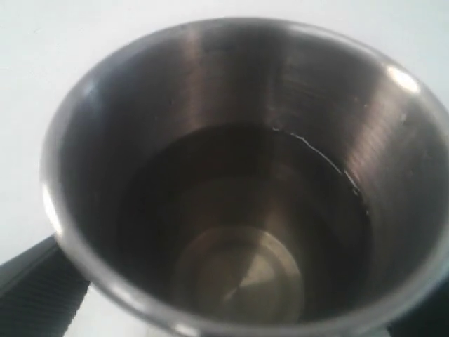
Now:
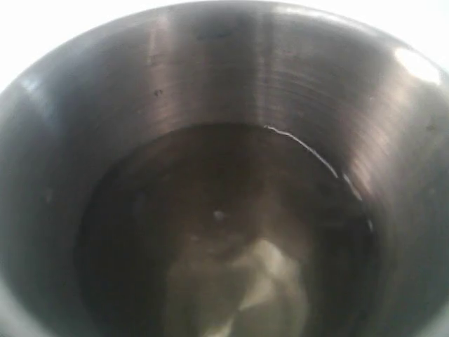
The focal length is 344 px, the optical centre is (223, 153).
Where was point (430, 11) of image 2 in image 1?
[397, 21]
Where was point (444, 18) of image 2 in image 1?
[410, 28]
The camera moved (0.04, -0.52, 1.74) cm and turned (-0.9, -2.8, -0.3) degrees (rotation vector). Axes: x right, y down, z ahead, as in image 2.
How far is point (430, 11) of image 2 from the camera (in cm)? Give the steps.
Match in image 1: (397, 21)
Lens distortion: small
With the camera's turn undone = (397, 21) rotated by (0.9, 2.8, 0.3) degrees = (421, 12)
Shift in x = 421 - 430 = -9 px, too small to triangulate
Estimated depth ~ 33.7 cm
